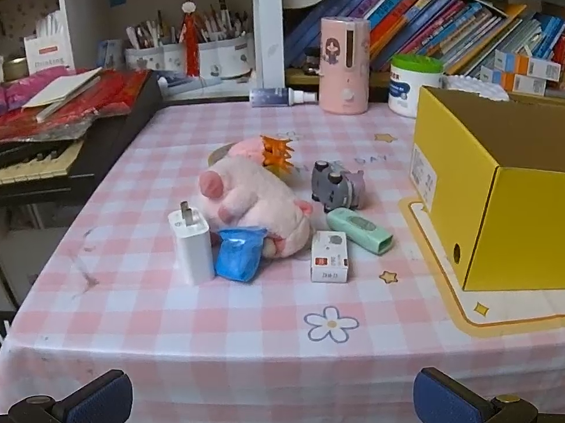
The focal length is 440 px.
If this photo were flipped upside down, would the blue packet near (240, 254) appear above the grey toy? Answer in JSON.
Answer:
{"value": "yes"}
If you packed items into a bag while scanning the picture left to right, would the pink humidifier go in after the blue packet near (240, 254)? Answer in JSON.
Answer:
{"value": "yes"}
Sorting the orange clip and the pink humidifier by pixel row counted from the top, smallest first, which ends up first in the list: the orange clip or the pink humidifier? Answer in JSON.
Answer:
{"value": "the pink humidifier"}
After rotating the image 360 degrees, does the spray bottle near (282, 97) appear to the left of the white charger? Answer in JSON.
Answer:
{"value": "no"}
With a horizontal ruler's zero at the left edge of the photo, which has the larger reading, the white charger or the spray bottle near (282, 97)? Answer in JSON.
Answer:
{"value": "the spray bottle"}
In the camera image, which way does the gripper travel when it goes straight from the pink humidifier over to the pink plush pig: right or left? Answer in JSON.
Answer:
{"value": "left"}
